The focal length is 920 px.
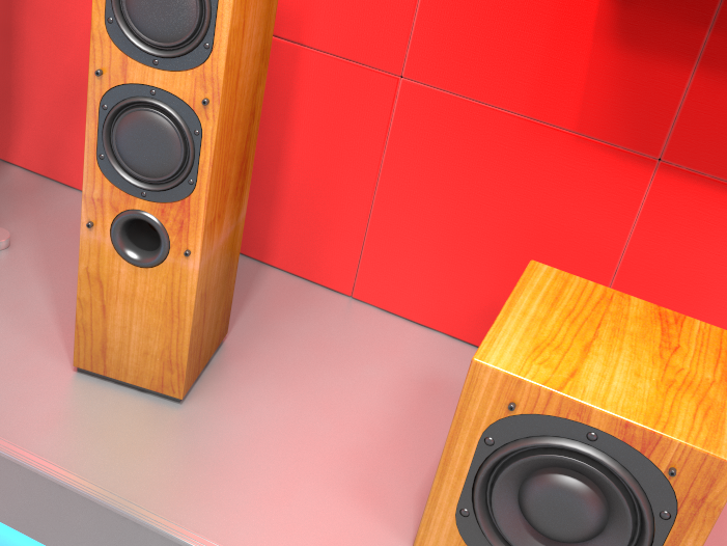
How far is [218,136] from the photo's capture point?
1347 mm

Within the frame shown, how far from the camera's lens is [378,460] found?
61.3 inches

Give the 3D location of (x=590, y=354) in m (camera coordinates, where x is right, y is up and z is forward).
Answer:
(0.32, -0.11, 1.29)

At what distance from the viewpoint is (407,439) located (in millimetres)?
1620

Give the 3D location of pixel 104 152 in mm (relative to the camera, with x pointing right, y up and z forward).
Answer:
(-392, 183, 1386)

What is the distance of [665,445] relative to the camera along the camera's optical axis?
3.82 ft

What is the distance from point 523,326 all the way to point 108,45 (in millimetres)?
715

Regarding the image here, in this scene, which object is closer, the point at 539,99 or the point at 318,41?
the point at 539,99

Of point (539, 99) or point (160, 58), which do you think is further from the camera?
point (539, 99)

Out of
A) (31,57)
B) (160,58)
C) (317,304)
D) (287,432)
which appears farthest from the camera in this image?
(31,57)

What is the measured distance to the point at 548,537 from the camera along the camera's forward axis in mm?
1291

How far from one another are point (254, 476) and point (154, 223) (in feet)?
1.41

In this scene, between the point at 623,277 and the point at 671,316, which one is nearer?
the point at 671,316

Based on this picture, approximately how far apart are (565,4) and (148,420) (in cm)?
100

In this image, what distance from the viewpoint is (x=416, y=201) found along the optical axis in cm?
185

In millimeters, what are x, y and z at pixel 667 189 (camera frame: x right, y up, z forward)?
(542, 149, 1651)

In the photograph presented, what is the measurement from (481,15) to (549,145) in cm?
27

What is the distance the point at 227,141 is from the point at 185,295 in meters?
0.26

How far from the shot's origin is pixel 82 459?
1419 mm

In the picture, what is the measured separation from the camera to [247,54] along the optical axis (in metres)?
1.37

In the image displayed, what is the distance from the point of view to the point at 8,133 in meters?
2.19

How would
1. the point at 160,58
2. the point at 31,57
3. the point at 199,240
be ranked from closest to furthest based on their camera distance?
the point at 160,58 → the point at 199,240 → the point at 31,57

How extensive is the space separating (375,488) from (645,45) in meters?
0.87
